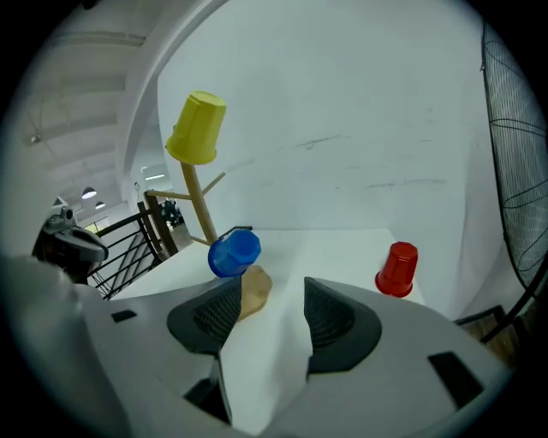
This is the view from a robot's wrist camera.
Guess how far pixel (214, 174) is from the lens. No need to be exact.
Around 58 cm.
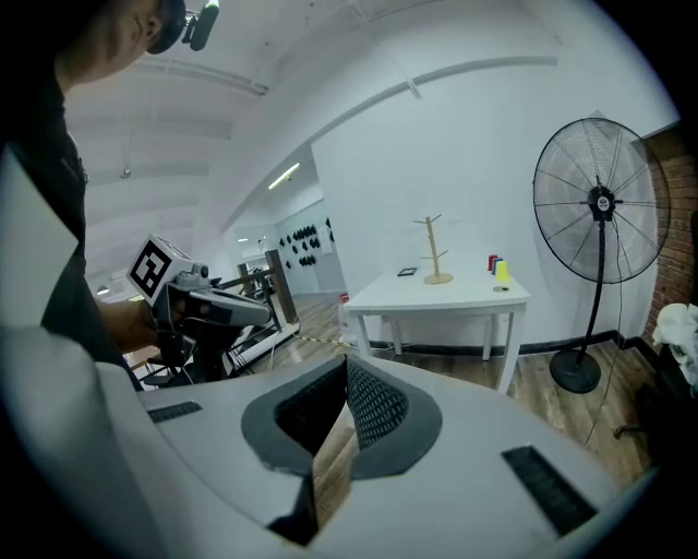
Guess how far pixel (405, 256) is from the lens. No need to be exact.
Around 122 cm.
